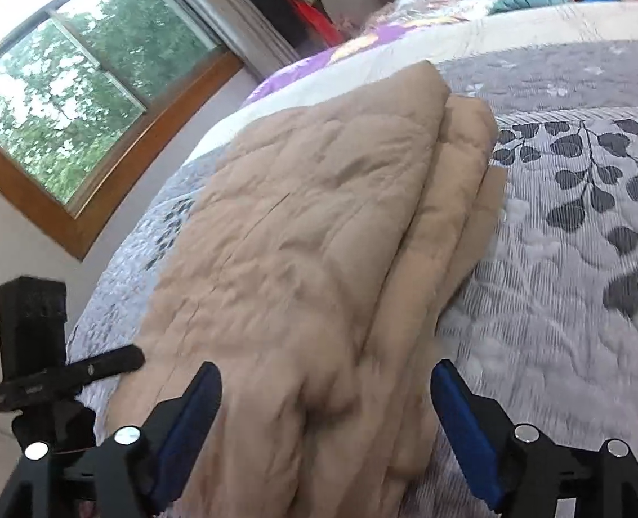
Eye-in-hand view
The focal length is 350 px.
Need depth of the spot at pixel x=443, y=379 from the camera. Report lengths in m. Format: JSON
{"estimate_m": 0.10}
The spot at pixel x=210, y=22 is further than the spot at pixel x=146, y=457 by how much? Report lengths in m. Format: JSON
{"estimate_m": 1.56}
The spot at pixel x=73, y=287 and the spot at pixel x=317, y=19: which one is nearer to the camera? Format: JSON
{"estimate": "spot at pixel x=73, y=287"}
depth from camera for the spot at pixel x=523, y=62
Report lengths in m. Format: JSON
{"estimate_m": 0.27}
Find the real distance, not the image one, between the spot at pixel x=317, y=19 and the spot at pixel x=245, y=61. Report lengths in m. Format: JSON
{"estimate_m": 0.58}
